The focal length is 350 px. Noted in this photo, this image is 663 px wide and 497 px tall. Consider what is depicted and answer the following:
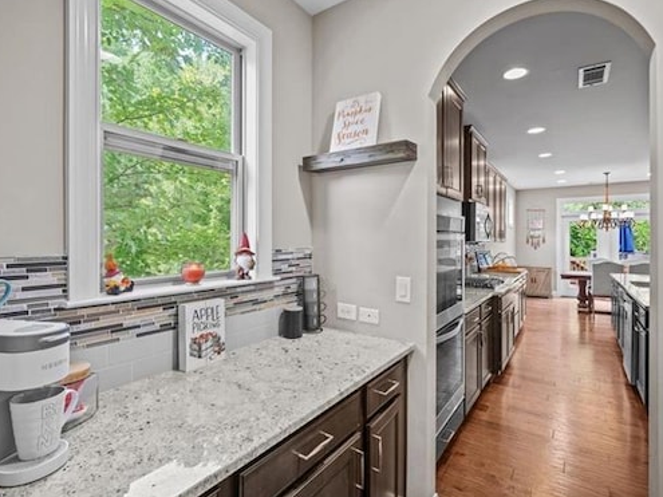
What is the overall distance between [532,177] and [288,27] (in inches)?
277

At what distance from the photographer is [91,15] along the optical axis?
1.21 m

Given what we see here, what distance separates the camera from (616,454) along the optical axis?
234cm

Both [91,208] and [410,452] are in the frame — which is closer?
[91,208]

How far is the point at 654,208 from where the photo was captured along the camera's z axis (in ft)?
4.01

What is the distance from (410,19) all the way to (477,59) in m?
1.06

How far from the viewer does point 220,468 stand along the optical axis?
0.86 meters

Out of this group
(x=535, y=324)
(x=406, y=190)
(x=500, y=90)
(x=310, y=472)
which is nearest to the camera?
(x=310, y=472)

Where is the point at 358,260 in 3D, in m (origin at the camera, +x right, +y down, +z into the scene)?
(0.15, 0.06, 1.97)

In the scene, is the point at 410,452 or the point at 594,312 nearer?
the point at 410,452

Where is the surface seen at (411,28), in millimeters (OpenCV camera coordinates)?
(409, -1114, 1741)

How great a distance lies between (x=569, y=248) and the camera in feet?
28.9

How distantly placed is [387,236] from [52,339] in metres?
1.39

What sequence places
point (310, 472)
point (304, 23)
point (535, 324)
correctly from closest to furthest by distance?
point (310, 472), point (304, 23), point (535, 324)

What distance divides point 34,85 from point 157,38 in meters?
0.62

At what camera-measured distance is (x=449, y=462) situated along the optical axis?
2.31 metres

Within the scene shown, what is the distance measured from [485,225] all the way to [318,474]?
158 inches

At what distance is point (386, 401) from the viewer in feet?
5.22

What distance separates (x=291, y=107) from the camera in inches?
78.9

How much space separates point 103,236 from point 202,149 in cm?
57

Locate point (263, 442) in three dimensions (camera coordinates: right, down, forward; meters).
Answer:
(-0.18, 0.51, 0.97)

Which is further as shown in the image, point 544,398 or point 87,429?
point 544,398

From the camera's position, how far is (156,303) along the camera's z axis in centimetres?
142
